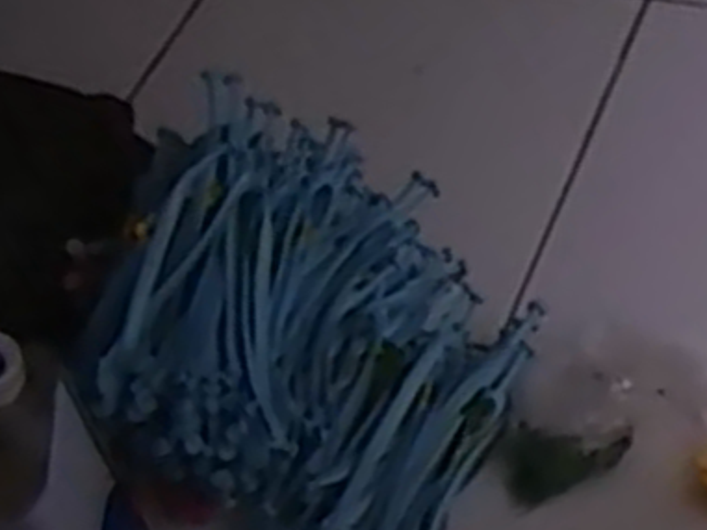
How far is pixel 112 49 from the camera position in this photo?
119.1cm

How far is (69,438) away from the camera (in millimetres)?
642

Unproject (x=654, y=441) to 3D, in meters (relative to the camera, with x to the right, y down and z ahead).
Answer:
(0.188, 0.111, 0.830)

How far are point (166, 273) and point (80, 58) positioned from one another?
473 millimetres

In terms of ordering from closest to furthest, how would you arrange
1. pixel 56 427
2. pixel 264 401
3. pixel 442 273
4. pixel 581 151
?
pixel 56 427 < pixel 264 401 < pixel 442 273 < pixel 581 151

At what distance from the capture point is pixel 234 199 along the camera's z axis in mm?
788

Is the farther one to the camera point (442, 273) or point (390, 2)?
point (390, 2)

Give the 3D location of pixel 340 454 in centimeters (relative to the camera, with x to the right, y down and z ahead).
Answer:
(-0.8, 11.6, 80.2)

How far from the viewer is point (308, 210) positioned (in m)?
0.824

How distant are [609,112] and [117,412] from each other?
1.561 ft

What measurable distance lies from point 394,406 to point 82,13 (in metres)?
0.546

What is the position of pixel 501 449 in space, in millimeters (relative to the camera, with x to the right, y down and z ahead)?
(94, 117, 835)

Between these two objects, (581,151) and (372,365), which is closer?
(372,365)

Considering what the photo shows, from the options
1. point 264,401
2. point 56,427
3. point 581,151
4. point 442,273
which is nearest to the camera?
point 56,427

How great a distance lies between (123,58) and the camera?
3.929ft

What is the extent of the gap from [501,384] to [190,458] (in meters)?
0.196

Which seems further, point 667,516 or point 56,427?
point 667,516

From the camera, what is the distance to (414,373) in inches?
32.44

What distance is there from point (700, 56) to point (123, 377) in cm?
54.3

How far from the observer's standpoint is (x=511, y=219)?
1.001 metres

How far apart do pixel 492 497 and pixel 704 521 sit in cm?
13.1

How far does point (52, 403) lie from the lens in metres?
0.634

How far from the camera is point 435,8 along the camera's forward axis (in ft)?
3.564
